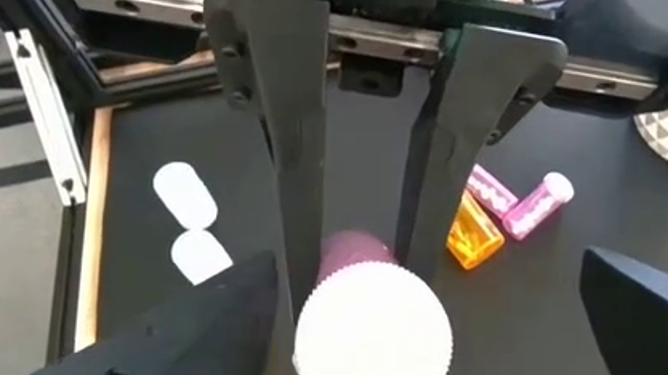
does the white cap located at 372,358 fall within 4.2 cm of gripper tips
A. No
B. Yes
B. Yes

